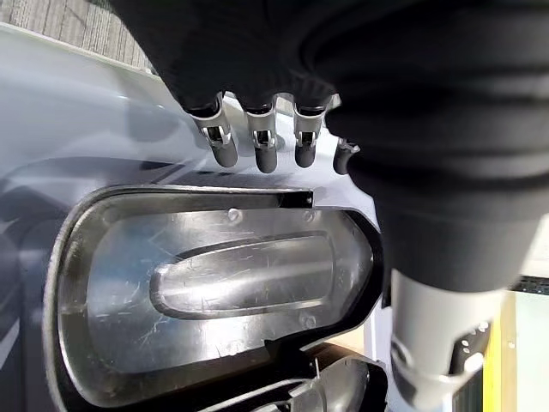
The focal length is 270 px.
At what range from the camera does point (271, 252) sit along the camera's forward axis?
0.873ft

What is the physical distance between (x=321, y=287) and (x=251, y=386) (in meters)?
0.132

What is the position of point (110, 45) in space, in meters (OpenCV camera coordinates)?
(-0.374, -0.387, 0.591)

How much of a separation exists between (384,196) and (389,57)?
27mm

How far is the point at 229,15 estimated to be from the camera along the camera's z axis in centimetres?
6.0

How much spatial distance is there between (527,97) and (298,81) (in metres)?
0.060

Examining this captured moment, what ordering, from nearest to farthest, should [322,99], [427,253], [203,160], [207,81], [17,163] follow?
1. [427,253]
2. [207,81]
3. [322,99]
4. [17,163]
5. [203,160]

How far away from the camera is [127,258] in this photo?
0.189 metres

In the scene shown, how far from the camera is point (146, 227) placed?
0.198m

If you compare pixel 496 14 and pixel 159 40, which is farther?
pixel 159 40

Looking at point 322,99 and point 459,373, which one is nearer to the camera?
point 459,373

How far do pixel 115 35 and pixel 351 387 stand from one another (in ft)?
2.635

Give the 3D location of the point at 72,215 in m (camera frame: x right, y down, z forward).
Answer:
(-0.118, -0.003, 0.153)

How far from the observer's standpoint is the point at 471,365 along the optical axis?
6.8 cm

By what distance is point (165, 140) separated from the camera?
172mm

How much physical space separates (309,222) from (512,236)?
0.250 metres

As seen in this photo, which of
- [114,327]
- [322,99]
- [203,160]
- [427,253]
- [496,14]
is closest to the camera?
[496,14]

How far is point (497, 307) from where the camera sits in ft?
0.202

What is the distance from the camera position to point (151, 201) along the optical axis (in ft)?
0.641

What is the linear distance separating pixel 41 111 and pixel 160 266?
4.66 inches

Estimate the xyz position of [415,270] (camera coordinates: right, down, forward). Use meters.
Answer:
(0.032, 0.012, 0.063)

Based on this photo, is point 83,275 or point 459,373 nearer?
point 459,373

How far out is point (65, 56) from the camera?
0.112 metres
